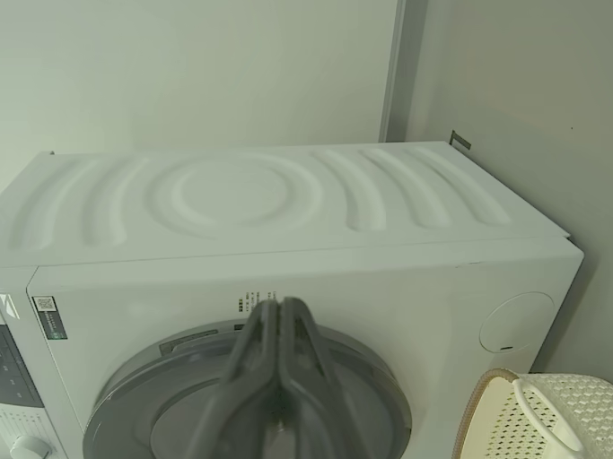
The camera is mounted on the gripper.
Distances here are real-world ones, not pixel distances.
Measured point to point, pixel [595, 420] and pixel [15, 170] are 114 centimetres apart.
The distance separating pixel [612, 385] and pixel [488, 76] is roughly 53 centimetres.
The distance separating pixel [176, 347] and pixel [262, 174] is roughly 31 centimetres.
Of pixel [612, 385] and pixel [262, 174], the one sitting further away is pixel [262, 174].
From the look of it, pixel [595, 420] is 47 centimetres from the camera.
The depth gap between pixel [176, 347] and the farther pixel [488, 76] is 28 centimetres.
